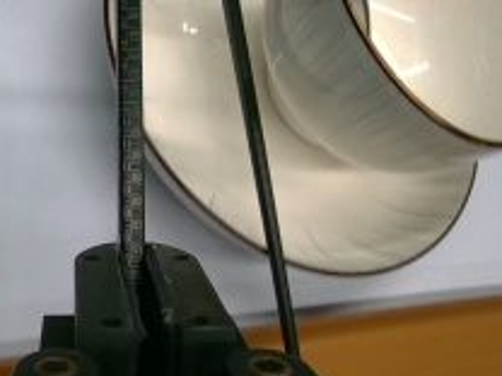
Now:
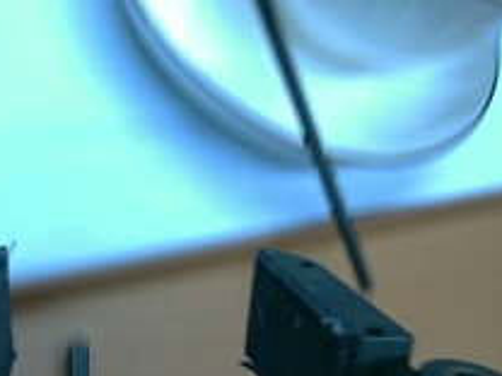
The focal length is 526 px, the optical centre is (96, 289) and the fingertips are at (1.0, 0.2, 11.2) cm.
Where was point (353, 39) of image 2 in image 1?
[325, 135]
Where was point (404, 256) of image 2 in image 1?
[345, 356]
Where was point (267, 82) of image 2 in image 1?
[240, 166]
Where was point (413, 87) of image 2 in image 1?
[388, 190]
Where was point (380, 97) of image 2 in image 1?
[353, 193]
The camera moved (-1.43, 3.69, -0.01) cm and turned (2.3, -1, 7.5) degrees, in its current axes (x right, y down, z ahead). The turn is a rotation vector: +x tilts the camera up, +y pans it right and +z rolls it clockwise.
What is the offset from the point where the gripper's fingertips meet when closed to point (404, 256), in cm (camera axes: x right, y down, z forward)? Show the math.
In image 1: (345, 356)
Lens distortion: small
With the camera's turn undone = (345, 356) rotated by (-2.3, 1, -7.5) degrees = (366, 344)
Disparity in y = 344 - 256 = 88 px
Pixels from centre = 344 - 289 = 55 px
Depth = (focal length * move down - pixels from centre * move ahead) / disparity = (526 * 3.69 - 55 * (-0.01)) / 88 = (1940.94 - (-0.55)) / 88 = 1941.49 / 88 = 22.1 cm
Right of the camera = (x - centre x) * depth / focal length = (404 - 96) * 22.1 / 526 = 12.9 cm
Down from the camera = (y - centre y) * depth / focal length = (256 - 289) * 22.1 / 526 = -1.4 cm
From the fingertips = (right, down, depth) - fingertips = (12.9, -1.4, 22.1) - (1.0, 0.2, 11.2) = (11.9, -1.6, 10.9) cm
Between the fingers? no
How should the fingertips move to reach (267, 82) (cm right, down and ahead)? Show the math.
In image 1: (240, 166)
Lens distortion: small
With the camera's turn undone = (240, 166) rotated by (-2.3, 1, -7.5) degrees = (233, 169)
Disparity in y = 169 - 82 = 87 px
Pixels from centre = 169 - 289 = -120 px
Depth = (focal length * move down - pixels from centre * move ahead) / disparity = (526 * 3.69 - (-120) * (-0.01)) / 87 = (1940.94 - 1.2) / 87 = 1939.74 / 87 = 22.3 cm
Right of the camera = (x - centre x) * depth / focal length = (267 - 96) * 22.3 / 526 = 7.2 cm
Down from the camera = (y - centre y) * depth / focal length = (82 - 289) * 22.3 / 526 = -8.8 cm
From the fingertips = (right, down, depth) - fingertips = (7.2, -8.8, 22.3) - (1.0, 0.2, 11.2) = (6.2, -9.0, 11.1) cm
Between the fingers? no
